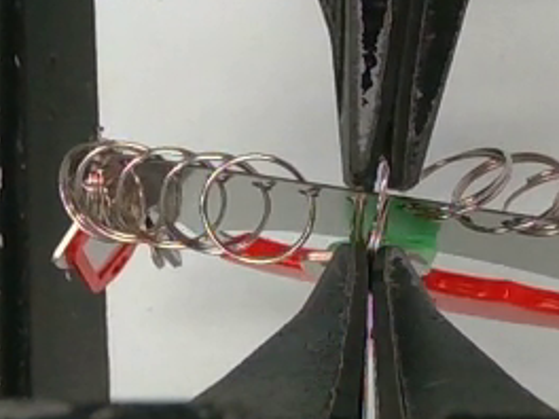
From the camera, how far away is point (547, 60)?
386 millimetres

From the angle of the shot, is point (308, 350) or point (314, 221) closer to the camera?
point (308, 350)

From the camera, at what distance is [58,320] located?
0.362 metres

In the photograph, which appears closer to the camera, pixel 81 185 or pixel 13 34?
pixel 81 185

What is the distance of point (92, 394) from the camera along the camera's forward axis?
0.354 meters

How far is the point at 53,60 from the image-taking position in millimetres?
392

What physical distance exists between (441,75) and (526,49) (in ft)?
0.913

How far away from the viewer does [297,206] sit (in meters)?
0.169

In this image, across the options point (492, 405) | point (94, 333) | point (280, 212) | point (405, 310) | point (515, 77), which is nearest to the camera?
point (492, 405)

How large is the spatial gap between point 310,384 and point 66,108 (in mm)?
322

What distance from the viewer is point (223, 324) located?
0.358 metres

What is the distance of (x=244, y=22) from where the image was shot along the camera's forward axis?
0.391m

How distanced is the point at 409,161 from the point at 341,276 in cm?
2.9

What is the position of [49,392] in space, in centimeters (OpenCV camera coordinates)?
(-9.3, 7.5, 35.6)

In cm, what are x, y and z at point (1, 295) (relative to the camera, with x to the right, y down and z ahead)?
(-11.4, 3.5, 35.9)

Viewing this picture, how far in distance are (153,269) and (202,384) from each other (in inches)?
2.07

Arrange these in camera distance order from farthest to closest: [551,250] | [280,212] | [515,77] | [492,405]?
[515,77] → [280,212] → [551,250] → [492,405]

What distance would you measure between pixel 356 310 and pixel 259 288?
25.3 cm

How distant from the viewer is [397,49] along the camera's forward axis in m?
0.129

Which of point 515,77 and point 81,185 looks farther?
point 515,77

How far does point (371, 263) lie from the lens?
0.133 metres

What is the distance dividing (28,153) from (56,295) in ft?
0.216

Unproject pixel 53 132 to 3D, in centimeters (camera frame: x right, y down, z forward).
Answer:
(-10.0, -3.5, 38.3)
